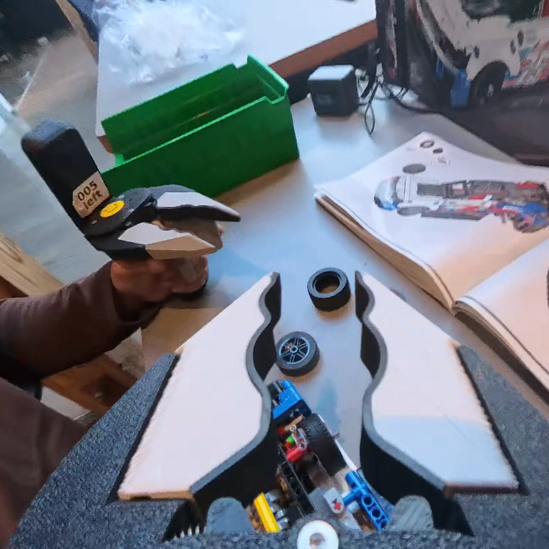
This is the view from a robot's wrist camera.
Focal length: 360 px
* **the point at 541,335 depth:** 24.3 cm
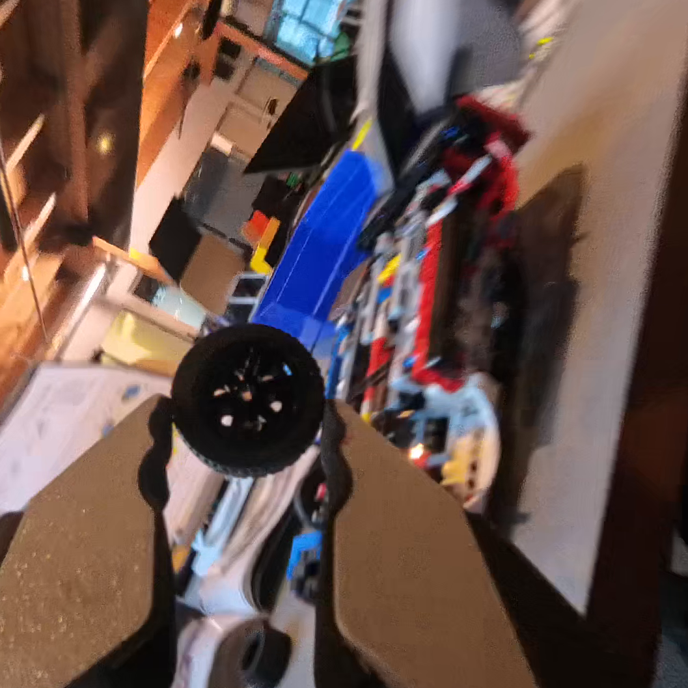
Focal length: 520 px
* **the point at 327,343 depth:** 77.4 cm
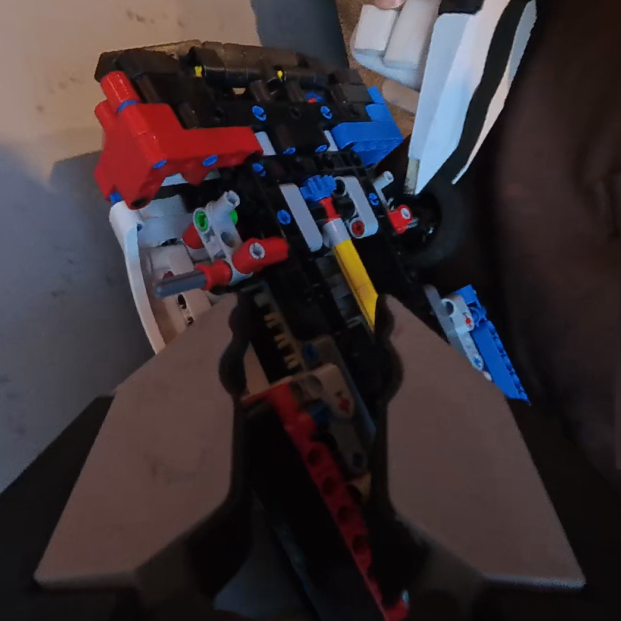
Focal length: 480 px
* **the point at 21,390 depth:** 13.4 cm
